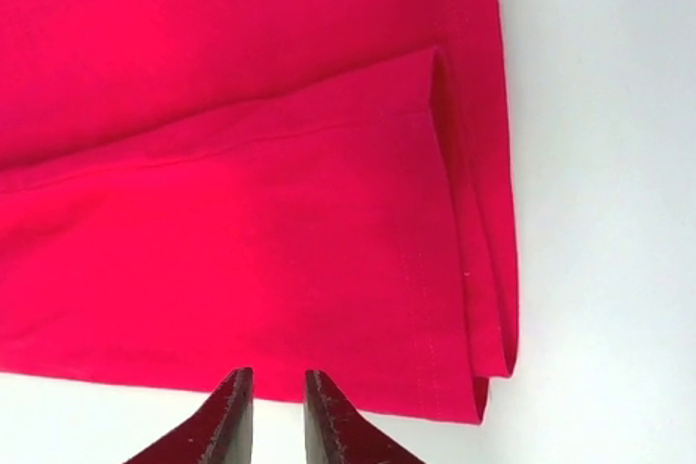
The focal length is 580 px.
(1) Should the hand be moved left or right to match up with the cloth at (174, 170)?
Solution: left
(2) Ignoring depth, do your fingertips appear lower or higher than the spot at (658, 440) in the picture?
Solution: higher
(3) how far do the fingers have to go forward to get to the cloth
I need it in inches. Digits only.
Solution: 4.3
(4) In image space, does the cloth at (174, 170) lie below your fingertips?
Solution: no
